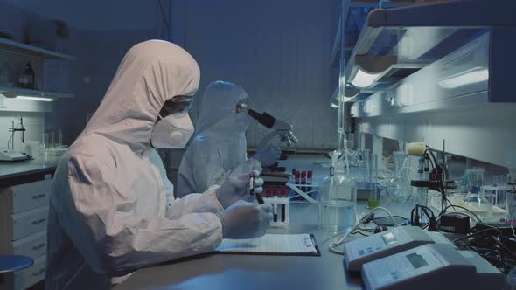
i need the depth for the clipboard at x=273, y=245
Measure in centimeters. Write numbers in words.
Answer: one hundred sixty-seven centimetres
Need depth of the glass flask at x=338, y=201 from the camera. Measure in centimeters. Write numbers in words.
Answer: one hundred ninety-two centimetres
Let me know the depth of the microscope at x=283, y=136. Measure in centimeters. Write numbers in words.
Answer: three hundred twenty-three centimetres
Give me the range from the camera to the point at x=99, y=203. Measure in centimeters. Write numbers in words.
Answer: one hundred forty-nine centimetres
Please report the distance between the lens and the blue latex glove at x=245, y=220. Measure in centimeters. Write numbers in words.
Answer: one hundred sixty-three centimetres
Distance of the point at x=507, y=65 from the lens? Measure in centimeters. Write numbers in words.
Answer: one hundred thirty-six centimetres
